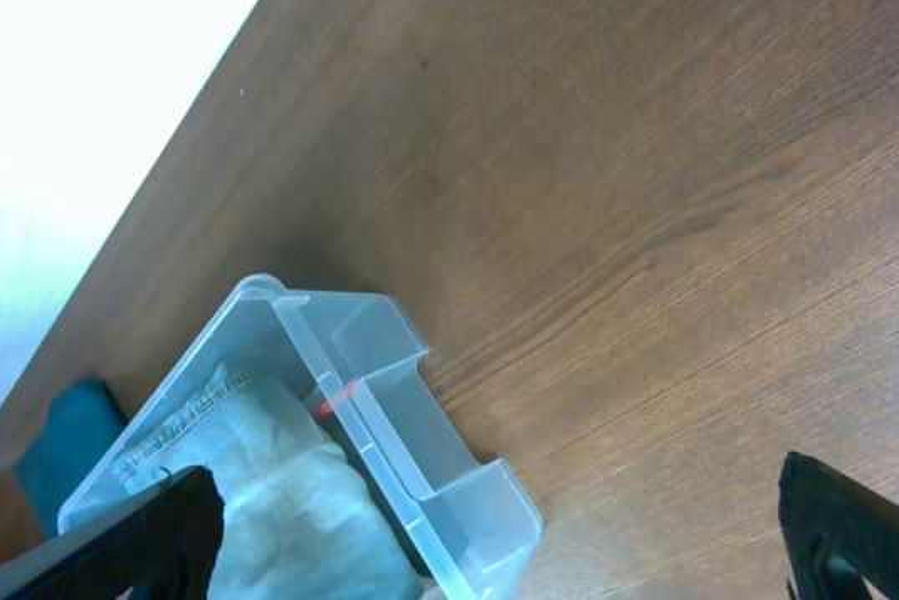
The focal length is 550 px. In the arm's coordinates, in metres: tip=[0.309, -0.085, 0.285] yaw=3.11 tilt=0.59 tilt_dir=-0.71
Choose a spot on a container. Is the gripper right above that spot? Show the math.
Container: pixel (335, 340)
Spot straight below the gripper: (688, 322)
Gap right in the image ≈ -0.211 m
Gap up in the image ≈ -0.015 m
Image right, in the arm's axes = (cos(yaw), sin(yaw)) = (cos(3.11), sin(3.11)) = (-1.000, 0.032)
Image up, in the arm's axes = (-sin(yaw), cos(yaw)) = (-0.032, -1.000)
Move = gap right · image right + gap up · image up = -0.211 · (-1.000, 0.032) + (-0.015) · (-0.032, -1.000) = (0.211, 0.008) m
Target = tip + move = (0.309, -0.085) + (0.211, 0.008) = (0.520, -0.077) m
Distance to move = √(0.211² + 0.008²) = 0.211 m
Lined up (within 0.02 m)? 0.211 ≥ 0.02, so no
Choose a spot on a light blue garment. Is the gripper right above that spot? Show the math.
Light blue garment: pixel (308, 547)
Spot straight below the gripper: (688, 322)
Gap right in the image ≈ -0.258 m
Gap up in the image ≈ -0.181 m
Image right, in the arm's axes = (cos(yaw), sin(yaw)) = (cos(3.11), sin(3.11)) = (-1.000, 0.032)
Image up, in the arm's axes = (-sin(yaw), cos(yaw)) = (-0.032, -1.000)
Move = gap right · image right + gap up · image up = -0.258 · (-1.000, 0.032) + (-0.181) · (-0.032, -1.000) = (0.264, 0.173) m
Target = tip + move = (0.309, -0.085) + (0.264, 0.173) = (0.573, 0.088) m
Distance to move = √(0.264² + 0.173²) = 0.316 m
Lined up (within 0.02 m)? 0.316 ≥ 0.02, so no
